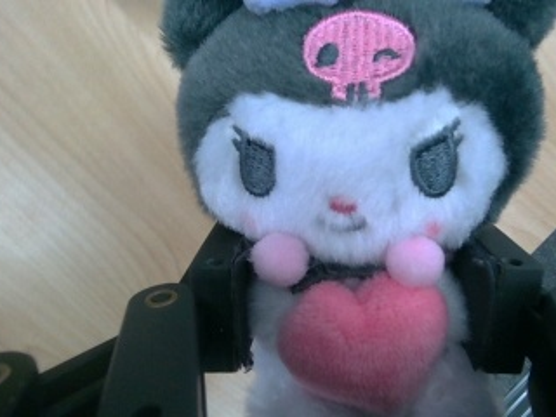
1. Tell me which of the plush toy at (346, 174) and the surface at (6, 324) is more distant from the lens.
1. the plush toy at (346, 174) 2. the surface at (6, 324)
2. the surface at (6, 324)
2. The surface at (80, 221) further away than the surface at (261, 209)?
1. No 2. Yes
2. Yes
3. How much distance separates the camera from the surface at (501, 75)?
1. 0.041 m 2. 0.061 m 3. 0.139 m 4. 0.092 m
2. 0.061 m
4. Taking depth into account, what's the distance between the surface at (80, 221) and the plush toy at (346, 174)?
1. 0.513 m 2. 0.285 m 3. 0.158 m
2. 0.285 m
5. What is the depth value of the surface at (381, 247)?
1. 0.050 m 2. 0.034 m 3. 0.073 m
3. 0.073 m
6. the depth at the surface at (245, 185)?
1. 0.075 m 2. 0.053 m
1. 0.075 m
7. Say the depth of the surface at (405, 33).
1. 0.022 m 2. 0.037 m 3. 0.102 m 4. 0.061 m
4. 0.061 m
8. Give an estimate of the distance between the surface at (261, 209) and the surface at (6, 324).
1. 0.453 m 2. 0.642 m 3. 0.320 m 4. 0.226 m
3. 0.320 m
